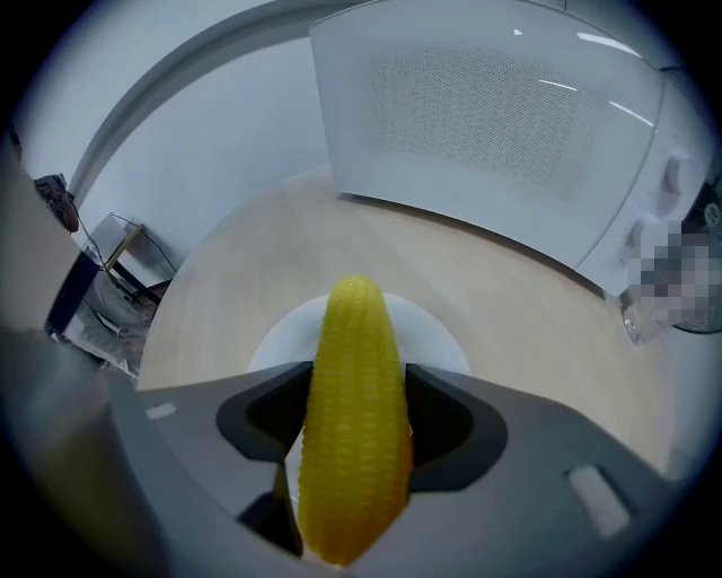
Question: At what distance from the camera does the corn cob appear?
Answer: ~2.4 inches

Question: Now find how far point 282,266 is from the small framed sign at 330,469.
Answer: This photo doesn't show any small framed sign.

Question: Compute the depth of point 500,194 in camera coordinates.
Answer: ~5.4 inches

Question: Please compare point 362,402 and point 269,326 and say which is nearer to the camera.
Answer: point 362,402

